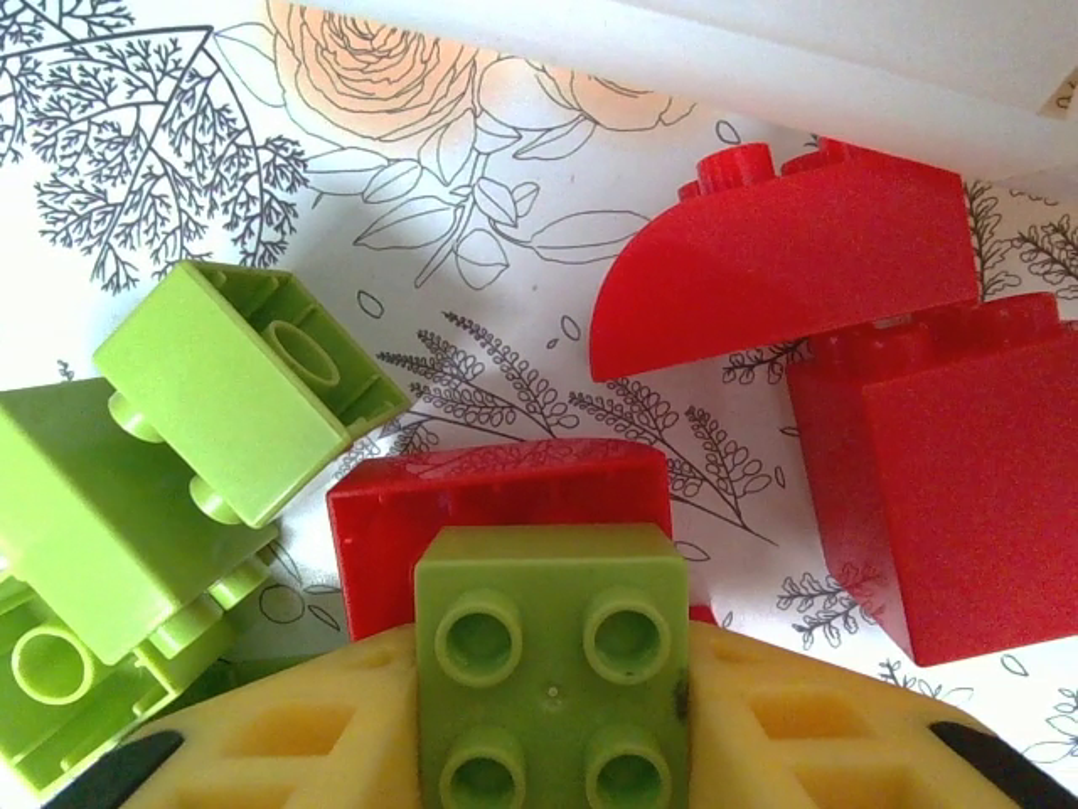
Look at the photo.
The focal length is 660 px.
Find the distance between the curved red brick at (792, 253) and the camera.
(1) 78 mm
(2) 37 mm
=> (1)
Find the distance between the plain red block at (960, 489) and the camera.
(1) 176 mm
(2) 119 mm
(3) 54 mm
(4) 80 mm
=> (4)
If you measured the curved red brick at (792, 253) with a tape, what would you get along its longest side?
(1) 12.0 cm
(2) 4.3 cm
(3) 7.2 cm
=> (2)
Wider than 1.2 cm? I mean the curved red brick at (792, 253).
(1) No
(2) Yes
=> (2)
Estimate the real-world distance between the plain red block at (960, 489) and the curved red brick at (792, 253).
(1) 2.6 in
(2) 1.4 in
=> (2)
